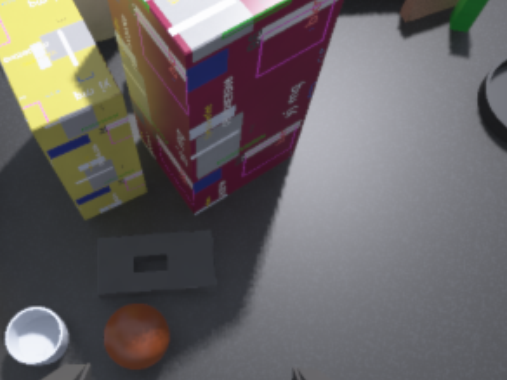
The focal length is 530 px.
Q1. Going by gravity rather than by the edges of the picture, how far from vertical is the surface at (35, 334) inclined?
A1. 90°

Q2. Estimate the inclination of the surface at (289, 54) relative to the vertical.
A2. 0°

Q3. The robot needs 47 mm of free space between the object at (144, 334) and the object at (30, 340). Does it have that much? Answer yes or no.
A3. no

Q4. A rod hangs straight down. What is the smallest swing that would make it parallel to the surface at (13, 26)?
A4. 90°

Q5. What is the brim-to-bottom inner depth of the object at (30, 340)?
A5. 19 mm

